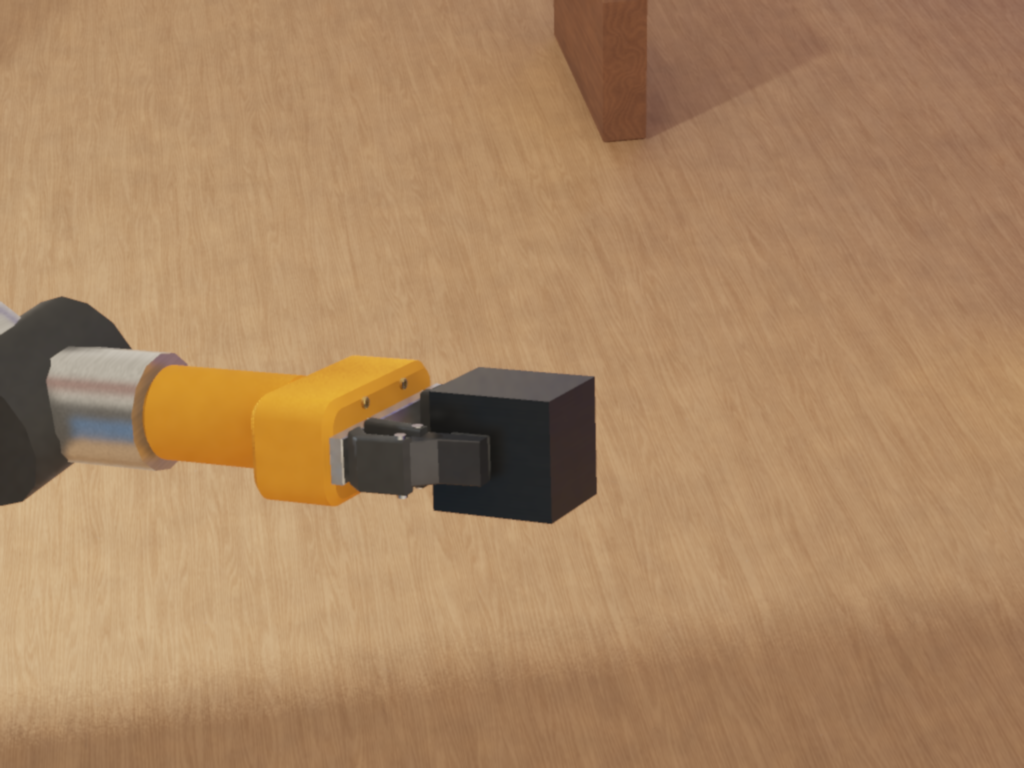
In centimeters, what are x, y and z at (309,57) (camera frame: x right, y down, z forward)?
(-33.3, -53.7, 361.9)

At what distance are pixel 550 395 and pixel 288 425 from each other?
4.14 inches

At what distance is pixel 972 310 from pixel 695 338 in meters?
0.37

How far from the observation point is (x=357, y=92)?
11.463ft

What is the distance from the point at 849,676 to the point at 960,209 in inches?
42.07

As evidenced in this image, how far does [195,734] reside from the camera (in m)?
2.17

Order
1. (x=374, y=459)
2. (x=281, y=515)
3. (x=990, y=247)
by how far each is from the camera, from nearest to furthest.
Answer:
(x=374, y=459) < (x=281, y=515) < (x=990, y=247)

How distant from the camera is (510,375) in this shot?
0.89 metres

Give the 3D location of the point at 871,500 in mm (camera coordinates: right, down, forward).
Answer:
(407, 132, 2490)

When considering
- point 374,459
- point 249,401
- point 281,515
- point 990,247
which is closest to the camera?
point 374,459

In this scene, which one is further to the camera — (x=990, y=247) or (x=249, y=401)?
(x=990, y=247)

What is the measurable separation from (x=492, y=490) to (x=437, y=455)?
27mm

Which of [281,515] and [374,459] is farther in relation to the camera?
[281,515]

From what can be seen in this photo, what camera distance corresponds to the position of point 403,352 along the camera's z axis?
2796mm

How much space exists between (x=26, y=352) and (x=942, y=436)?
1799 millimetres

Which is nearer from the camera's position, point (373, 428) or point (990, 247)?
point (373, 428)

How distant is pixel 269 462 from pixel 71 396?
0.11 meters

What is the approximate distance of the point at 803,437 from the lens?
260.5 centimetres

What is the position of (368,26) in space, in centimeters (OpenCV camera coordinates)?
(-24.3, -60.6, 372.8)

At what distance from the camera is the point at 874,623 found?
2298 millimetres

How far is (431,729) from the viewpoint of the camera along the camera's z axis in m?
2.17

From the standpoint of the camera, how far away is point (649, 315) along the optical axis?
2863mm

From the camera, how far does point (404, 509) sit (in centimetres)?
249.7
